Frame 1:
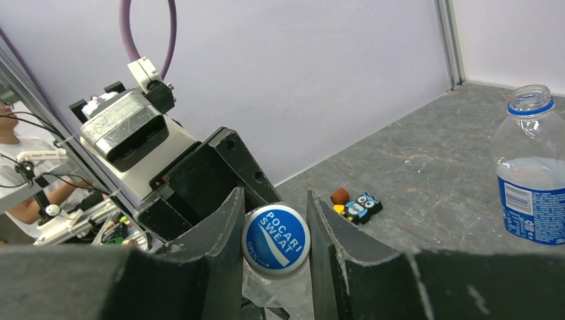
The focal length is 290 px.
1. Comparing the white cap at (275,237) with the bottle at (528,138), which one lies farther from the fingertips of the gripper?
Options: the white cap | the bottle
the bottle
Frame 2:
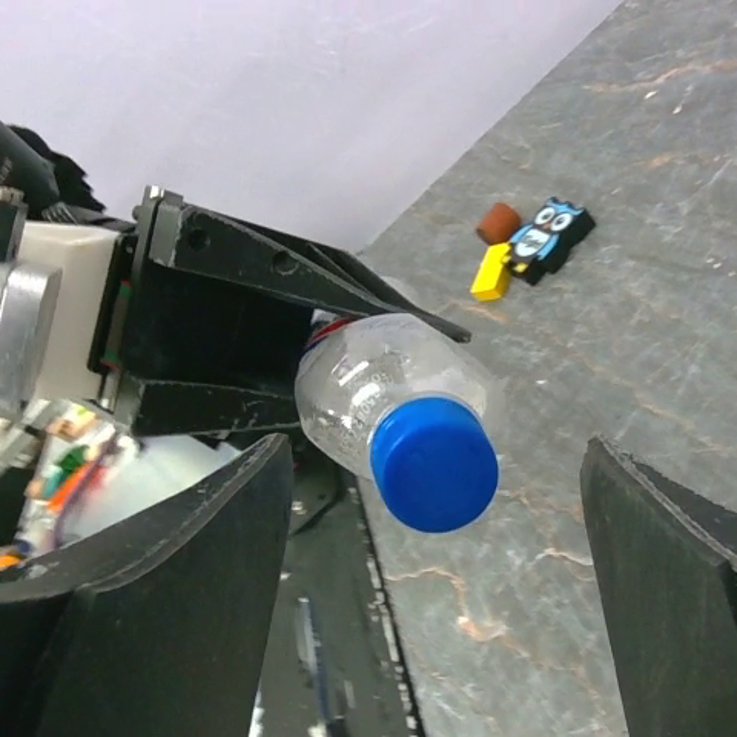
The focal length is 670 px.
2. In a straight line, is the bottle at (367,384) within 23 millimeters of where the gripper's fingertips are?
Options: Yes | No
No
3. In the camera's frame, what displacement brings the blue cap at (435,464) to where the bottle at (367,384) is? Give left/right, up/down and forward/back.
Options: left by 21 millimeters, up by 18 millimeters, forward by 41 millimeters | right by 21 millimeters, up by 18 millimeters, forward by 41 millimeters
left by 21 millimeters, up by 18 millimeters, forward by 41 millimeters
